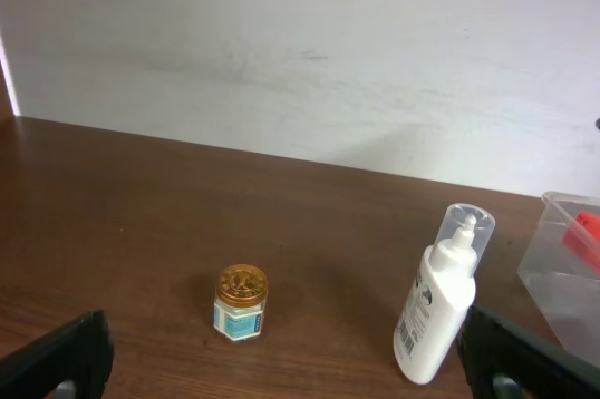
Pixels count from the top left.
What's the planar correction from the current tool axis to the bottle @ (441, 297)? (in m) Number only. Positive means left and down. [-0.097, 0.086]
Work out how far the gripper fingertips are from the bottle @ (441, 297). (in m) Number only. 0.170
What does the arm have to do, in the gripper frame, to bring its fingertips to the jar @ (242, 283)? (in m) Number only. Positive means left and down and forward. [0.036, 0.109, 0.151]
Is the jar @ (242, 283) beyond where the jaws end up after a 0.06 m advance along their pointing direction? yep
